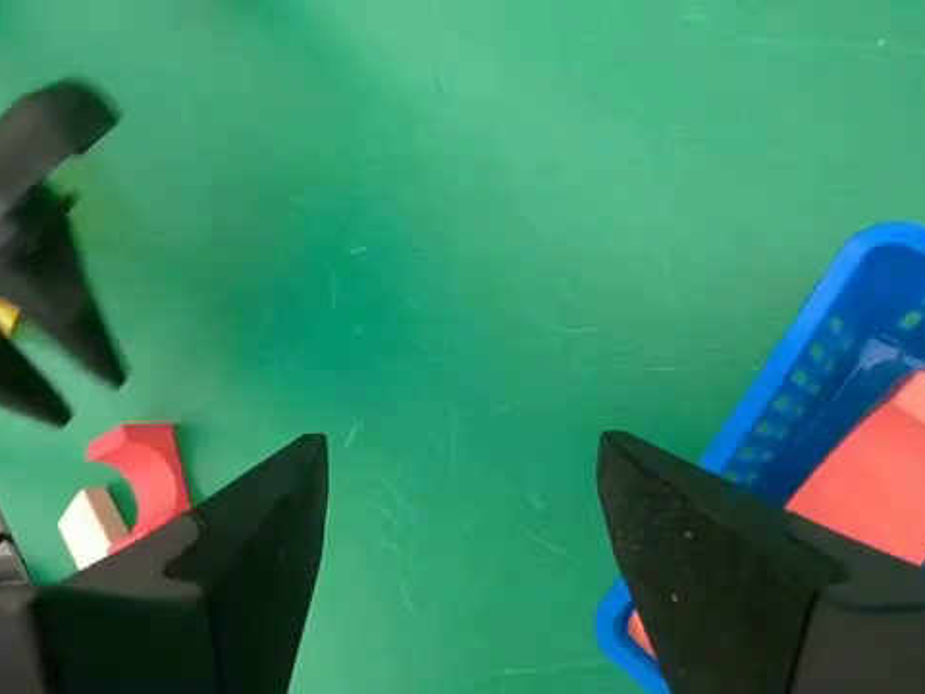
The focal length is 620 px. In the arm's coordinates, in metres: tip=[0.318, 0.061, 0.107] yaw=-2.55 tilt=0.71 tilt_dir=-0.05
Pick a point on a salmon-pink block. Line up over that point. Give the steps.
Salmon-pink block: at (920, 463)
Spot straight below the gripper: (625, 421)
Offset right in the image ≈ 0.071 m
Offset up in the image ≈ -0.006 m
Image right, in the arm's axes = (cos(yaw), sin(yaw)) = (cos(-2.55), sin(-2.55)) = (-0.830, -0.558)
Image up, in the arm's axes = (-sin(yaw), cos(yaw)) = (0.558, -0.830)
Move = offset right * image right + offset up * image up = 0.071 * (-0.830, -0.558) + (-0.006) * (0.558, -0.830) = (-0.062, -0.035) m
Target = tip + move = (0.318, 0.061) + (-0.062, -0.035) = (0.256, 0.026) m
Length of the move = sqrt((-0.062)^2 + (-0.035)^2) = 0.071 m
Lined up before moving (within 0.02 m)? 0.071 >= 0.02, so no
